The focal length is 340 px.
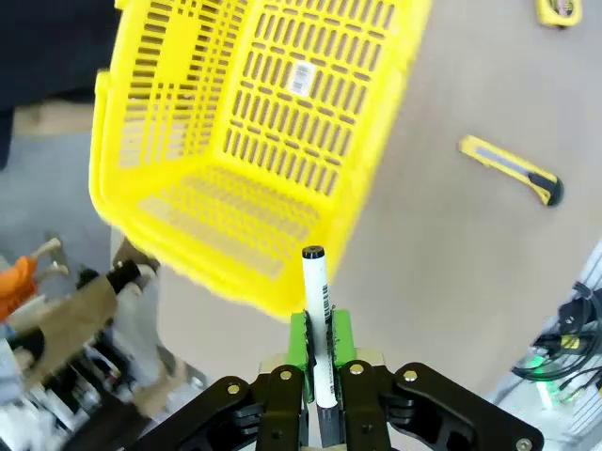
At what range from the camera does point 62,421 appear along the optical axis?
1.43 metres

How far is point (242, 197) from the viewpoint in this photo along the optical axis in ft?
1.30

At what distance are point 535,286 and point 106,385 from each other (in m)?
2.63

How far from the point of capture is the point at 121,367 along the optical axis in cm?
217.3

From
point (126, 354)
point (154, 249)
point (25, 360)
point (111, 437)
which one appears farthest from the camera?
point (126, 354)

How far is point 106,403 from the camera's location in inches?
57.76

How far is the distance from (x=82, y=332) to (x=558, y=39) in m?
1.88

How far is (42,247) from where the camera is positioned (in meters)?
2.19

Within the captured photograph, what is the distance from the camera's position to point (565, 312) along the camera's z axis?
486mm

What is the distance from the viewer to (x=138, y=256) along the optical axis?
184.7 cm

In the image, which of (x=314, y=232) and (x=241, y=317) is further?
(x=241, y=317)

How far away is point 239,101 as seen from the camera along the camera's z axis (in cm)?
42.3

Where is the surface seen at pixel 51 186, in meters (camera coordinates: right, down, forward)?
(-1.826, -0.317, 2.027)

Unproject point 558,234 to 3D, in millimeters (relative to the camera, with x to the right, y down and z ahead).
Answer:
(326, 6, 343)

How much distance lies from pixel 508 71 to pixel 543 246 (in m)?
0.22

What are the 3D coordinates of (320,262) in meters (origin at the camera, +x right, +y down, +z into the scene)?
(0.008, 0.013, 0.135)

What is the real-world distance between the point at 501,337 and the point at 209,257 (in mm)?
409

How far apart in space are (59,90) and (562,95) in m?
0.68

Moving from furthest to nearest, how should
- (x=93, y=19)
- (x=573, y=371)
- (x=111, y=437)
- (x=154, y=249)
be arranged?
(x=111, y=437)
(x=573, y=371)
(x=93, y=19)
(x=154, y=249)

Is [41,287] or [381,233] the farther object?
[41,287]

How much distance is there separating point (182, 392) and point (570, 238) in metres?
2.40

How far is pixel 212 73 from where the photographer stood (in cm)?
37.5

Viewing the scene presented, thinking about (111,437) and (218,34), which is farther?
(111,437)
